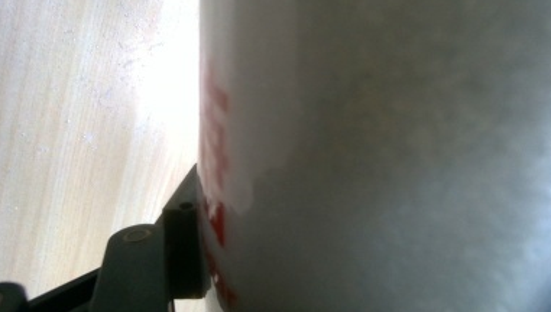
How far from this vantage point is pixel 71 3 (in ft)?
0.504

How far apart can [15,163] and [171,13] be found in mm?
139

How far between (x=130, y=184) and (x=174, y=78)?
0.087 metres

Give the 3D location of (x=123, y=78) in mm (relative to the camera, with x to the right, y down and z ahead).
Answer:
(-95, -49, 197)

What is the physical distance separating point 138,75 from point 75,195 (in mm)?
85

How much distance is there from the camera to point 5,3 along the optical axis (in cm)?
12.8

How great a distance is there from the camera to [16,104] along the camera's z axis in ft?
0.466

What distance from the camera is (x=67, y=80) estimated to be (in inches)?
6.36

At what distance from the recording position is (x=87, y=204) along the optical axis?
0.195 m

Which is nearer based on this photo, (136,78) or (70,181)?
(70,181)

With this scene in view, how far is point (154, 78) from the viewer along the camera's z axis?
0.223 metres

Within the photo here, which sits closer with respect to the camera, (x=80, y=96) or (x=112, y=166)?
(x=80, y=96)

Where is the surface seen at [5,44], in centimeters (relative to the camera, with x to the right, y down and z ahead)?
(-11.4, -4.7, 13.2)

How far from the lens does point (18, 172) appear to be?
15.0cm

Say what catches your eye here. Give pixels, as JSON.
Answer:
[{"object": "bag", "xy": [407, 156]}]

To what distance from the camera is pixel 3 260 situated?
6.08 inches

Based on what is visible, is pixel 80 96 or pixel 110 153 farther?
pixel 110 153
